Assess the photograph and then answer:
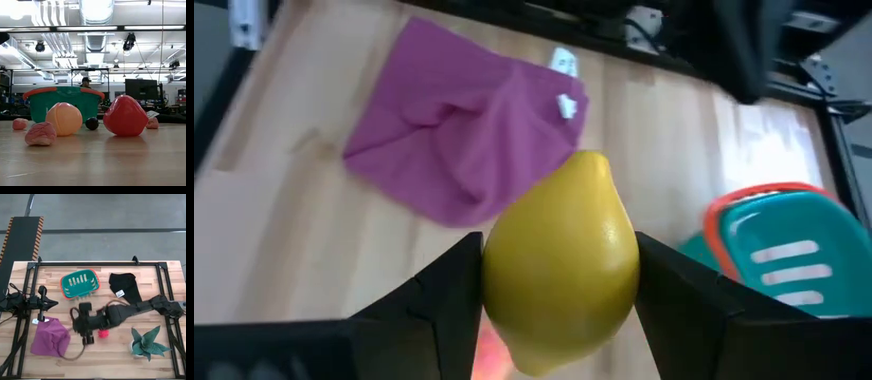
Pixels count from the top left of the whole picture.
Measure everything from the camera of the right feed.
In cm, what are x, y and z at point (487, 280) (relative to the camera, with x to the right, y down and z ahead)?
(-1.2, 2.5, 9.2)

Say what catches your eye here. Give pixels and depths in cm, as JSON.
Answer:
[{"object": "desk", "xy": [289, 211], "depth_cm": 29.9}, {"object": "tupperware", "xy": [788, 253], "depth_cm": 38.2}]

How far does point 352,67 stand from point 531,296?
1.216 ft

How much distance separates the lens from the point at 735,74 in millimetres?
188

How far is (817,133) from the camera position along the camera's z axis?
0.505 metres

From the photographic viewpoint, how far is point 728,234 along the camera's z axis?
28.9 centimetres

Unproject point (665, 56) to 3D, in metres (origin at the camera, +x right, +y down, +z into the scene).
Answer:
(0.181, -0.179, 0.462)

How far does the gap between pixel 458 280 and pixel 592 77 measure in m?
0.411

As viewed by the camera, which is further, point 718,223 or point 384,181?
point 384,181

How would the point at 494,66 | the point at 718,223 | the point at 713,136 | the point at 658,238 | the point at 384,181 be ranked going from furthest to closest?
the point at 713,136 → the point at 658,238 → the point at 494,66 → the point at 384,181 → the point at 718,223

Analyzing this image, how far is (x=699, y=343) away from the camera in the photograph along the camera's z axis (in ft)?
0.220

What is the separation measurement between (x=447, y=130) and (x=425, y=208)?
78 mm

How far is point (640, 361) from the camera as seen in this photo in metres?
0.332

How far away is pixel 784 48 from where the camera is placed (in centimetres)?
26.0

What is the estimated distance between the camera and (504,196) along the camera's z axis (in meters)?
0.341

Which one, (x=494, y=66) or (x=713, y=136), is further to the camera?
(x=713, y=136)

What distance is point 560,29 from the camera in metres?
0.431
